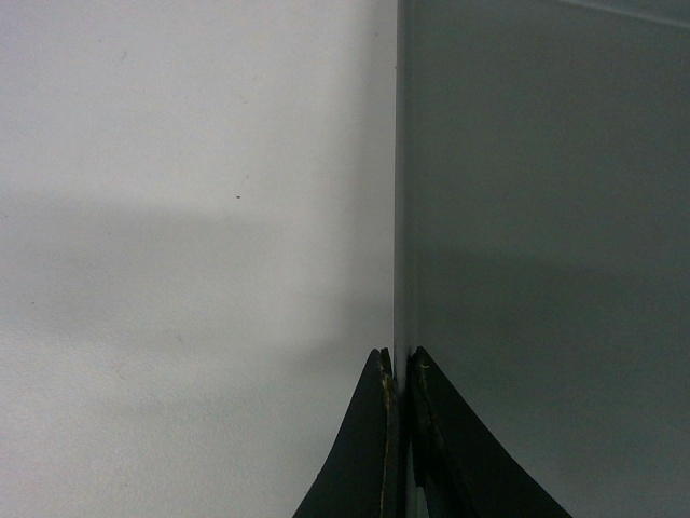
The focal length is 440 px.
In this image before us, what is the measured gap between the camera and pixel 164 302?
0.122 metres

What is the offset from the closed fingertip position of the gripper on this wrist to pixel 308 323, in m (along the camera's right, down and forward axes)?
(-0.022, -0.007, 0.024)

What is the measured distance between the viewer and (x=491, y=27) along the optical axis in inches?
6.47

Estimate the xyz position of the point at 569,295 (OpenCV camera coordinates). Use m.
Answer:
(0.062, 0.008, 0.125)

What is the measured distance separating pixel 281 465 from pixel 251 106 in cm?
11.8

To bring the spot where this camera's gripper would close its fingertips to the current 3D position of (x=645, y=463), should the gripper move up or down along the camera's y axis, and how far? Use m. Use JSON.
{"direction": "down", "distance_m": 0.029}

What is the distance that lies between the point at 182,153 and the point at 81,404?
0.080 m

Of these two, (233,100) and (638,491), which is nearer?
(638,491)

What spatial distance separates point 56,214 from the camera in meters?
0.128

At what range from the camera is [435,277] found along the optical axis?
122 millimetres

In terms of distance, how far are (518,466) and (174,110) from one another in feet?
0.482

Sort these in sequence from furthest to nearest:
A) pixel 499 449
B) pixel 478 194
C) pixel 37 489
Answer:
pixel 478 194 > pixel 37 489 > pixel 499 449

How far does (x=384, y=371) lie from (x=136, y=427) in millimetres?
68

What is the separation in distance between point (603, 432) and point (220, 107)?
15.5cm

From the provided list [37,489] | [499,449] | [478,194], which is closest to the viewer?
[499,449]

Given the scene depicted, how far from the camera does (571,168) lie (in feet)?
0.467

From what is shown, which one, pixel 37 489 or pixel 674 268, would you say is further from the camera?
pixel 674 268

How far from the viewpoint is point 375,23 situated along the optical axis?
17.3 centimetres

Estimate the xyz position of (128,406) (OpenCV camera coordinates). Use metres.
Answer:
(-0.058, 0.036, 0.112)

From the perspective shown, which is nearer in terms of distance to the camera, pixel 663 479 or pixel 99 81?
pixel 663 479

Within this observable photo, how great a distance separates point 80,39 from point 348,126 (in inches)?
3.83

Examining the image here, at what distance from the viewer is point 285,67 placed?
0.162 metres

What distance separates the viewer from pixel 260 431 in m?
0.114

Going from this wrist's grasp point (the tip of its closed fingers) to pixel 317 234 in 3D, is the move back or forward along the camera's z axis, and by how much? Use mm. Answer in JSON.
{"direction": "forward", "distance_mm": 36}

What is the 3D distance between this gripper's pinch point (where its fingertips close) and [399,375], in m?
0.004

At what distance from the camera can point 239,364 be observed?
119 mm

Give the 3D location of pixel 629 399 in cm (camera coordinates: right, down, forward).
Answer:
(7.5, 3.6, 11.8)
